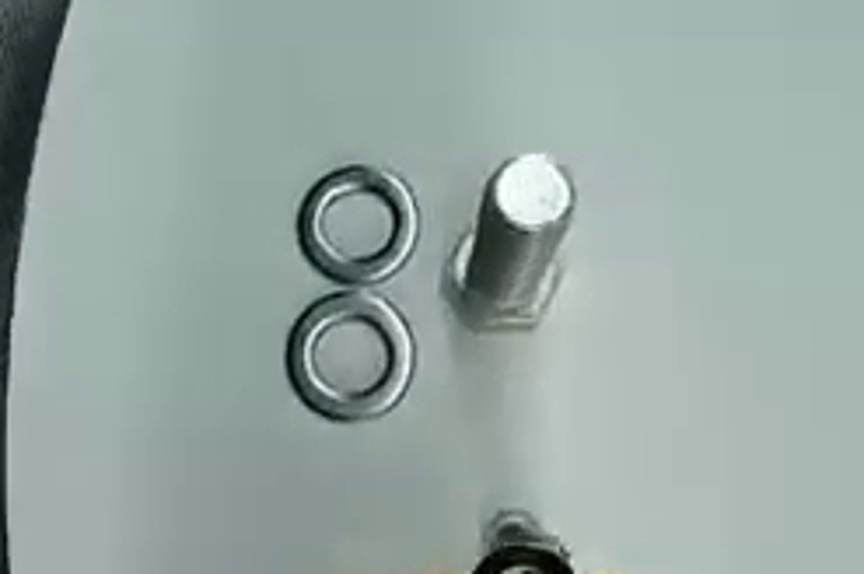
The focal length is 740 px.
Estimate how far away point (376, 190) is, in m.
0.22
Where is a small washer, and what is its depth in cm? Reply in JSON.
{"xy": [351, 183], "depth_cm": 21.8}
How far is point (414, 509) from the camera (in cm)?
19.2
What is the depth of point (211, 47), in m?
0.23
